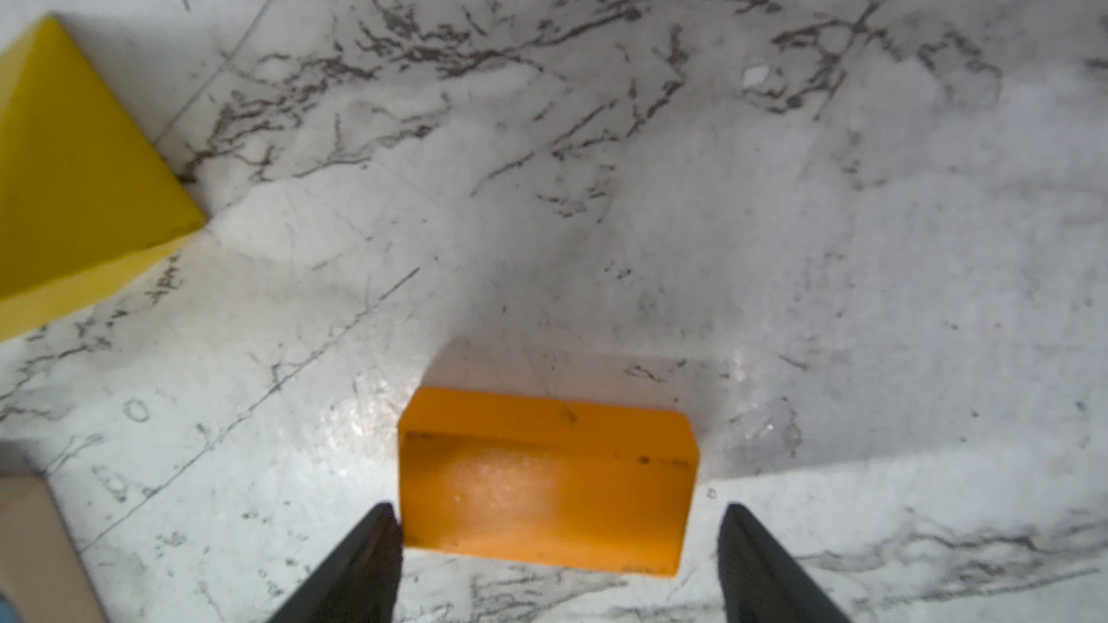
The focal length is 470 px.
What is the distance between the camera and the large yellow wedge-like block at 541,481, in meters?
0.09 meters

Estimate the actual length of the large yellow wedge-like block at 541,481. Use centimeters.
5 centimeters

